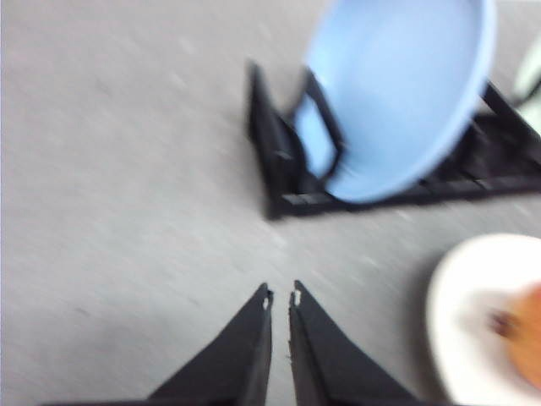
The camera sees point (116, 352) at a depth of 248 millimeters.
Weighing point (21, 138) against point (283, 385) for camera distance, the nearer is point (283, 385).
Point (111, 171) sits 343 millimeters from the camera.
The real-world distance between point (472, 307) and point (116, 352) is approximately 262 millimeters.
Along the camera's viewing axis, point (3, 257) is 278 millimeters out.
